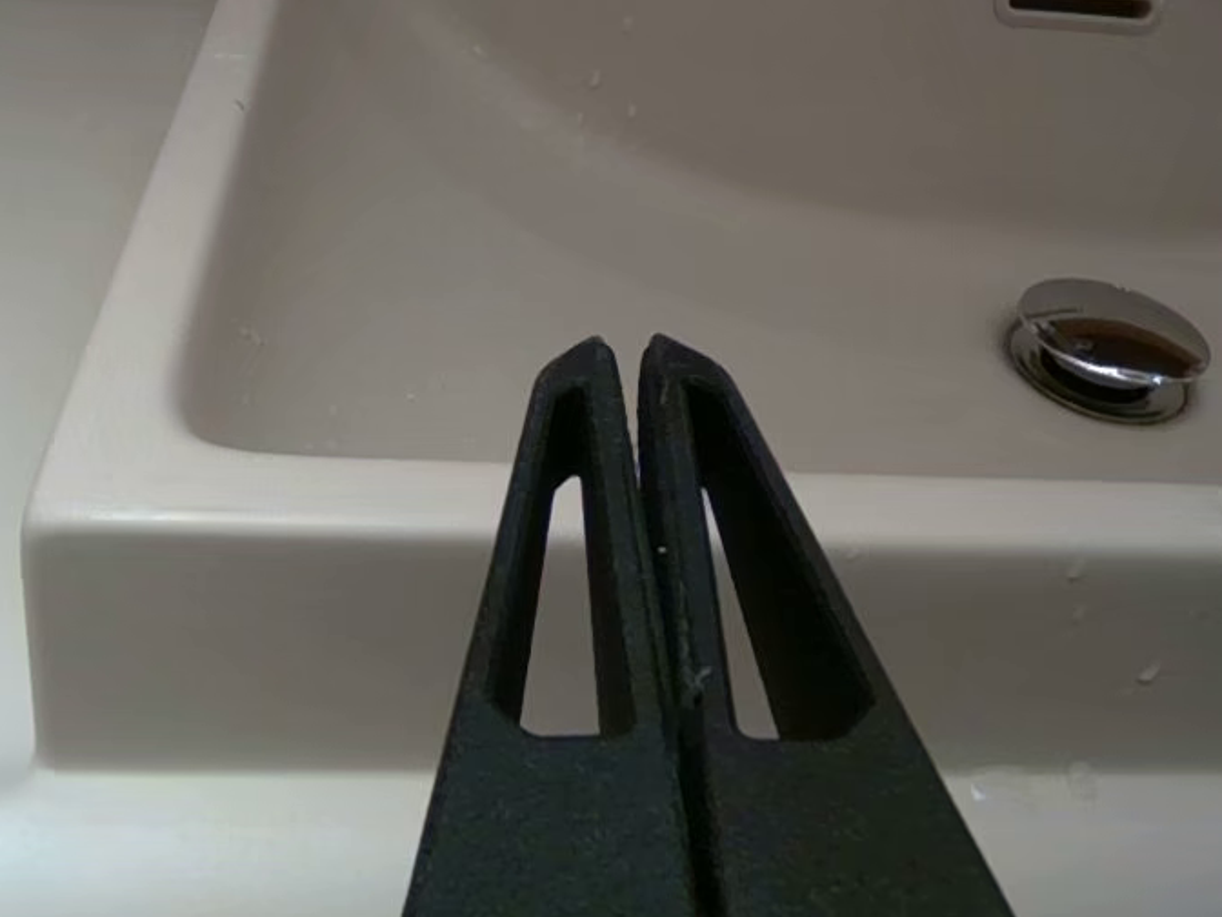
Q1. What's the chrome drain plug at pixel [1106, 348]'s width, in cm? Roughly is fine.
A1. 6 centimeters.

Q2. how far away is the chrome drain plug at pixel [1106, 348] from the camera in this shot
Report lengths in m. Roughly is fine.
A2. 0.43 meters.

